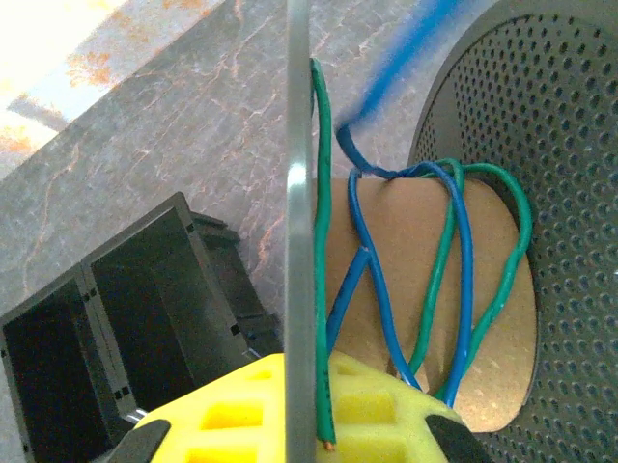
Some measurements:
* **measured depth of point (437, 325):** 4 in
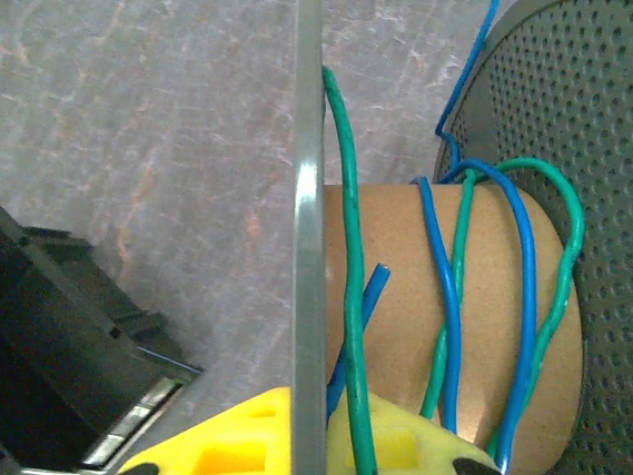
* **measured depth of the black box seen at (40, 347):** 14 in
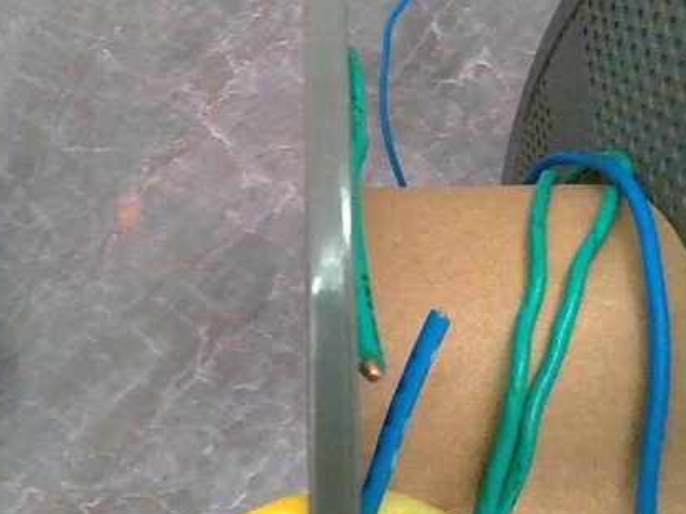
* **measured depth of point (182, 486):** 13 in
